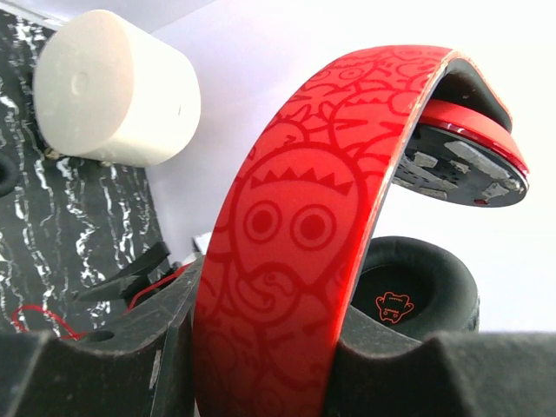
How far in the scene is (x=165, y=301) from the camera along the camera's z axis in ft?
0.35

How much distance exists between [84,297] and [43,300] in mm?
73

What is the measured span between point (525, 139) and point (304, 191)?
735 mm

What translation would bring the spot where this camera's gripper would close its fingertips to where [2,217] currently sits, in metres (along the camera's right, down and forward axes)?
(-0.413, -0.005, 0.398)

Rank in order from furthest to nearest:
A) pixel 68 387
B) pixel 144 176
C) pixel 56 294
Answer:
1. pixel 144 176
2. pixel 56 294
3. pixel 68 387

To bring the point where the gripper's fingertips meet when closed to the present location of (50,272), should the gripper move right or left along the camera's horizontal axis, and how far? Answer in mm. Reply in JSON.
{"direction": "left", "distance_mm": 369}

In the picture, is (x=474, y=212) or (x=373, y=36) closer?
(x=474, y=212)

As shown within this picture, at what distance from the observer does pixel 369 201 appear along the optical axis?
79 mm

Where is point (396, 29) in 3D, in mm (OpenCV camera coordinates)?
(231, -348, 746)

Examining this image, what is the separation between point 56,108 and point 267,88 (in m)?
0.42

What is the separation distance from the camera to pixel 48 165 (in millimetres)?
644

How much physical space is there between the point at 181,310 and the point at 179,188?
33.35 inches

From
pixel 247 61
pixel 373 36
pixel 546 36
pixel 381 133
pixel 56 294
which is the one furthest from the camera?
pixel 247 61

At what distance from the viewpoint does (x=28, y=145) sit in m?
0.62

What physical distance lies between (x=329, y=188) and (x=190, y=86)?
0.65m

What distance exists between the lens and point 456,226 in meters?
0.71

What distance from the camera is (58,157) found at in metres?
0.66

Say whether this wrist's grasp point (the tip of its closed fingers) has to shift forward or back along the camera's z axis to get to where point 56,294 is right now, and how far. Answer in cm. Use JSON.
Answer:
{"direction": "forward", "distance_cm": 45.3}

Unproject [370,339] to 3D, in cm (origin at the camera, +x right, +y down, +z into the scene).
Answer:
(2.1, 3.0, 8.7)

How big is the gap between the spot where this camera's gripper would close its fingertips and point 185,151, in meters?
0.80

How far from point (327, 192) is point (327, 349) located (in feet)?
0.11

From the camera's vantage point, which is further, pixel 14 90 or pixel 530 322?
pixel 530 322

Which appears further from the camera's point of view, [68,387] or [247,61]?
[247,61]

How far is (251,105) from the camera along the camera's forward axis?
2.771 ft

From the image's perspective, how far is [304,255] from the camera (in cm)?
8.2

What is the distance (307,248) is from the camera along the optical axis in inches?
3.22

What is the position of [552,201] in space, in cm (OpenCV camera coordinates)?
(47.0, -1.3, 66.7)
